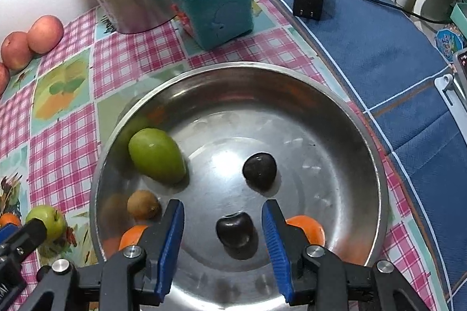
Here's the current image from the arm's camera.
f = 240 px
**If pixel rows were numbered from the bottom of the photo upward, which of the kiwi or the green mango would sit on a higher-numbered row?**
The green mango.

**If a strip of tape covers one side edge of the picture far enough to hide the dark plum but not the kiwi, which edge is it on: right or left?**
Right.

**If a detector's box for the green mango landed squarely on the dark plum, is the box displaced to the right or left of where it belongs?**
Right.

**Of two statements, 'the kiwi is left of the centre' and 'the kiwi is right of the centre', which is false, the second or the first?**
The second.

